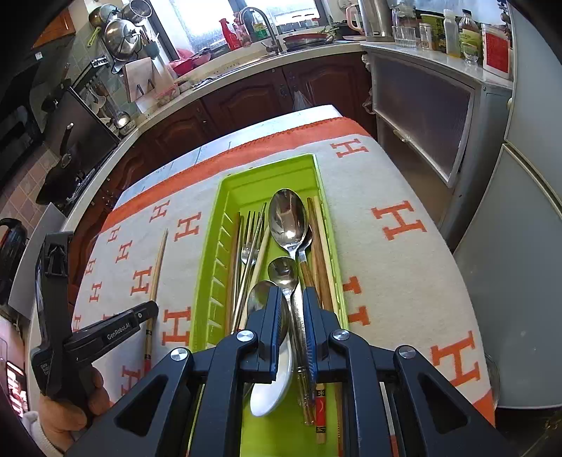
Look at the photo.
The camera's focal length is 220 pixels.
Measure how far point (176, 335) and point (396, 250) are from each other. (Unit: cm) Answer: They're about 24.5 centimetres apart.
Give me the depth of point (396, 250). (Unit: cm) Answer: It's roughly 18.4 centimetres from the lens.
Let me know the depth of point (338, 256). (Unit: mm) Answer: Looks like 199 millimetres.
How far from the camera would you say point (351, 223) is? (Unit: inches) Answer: Roughly 8.5 inches from the viewpoint.
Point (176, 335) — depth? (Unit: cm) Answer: Looks like 19.7 centimetres.
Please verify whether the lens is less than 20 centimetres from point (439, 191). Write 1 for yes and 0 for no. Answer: 0
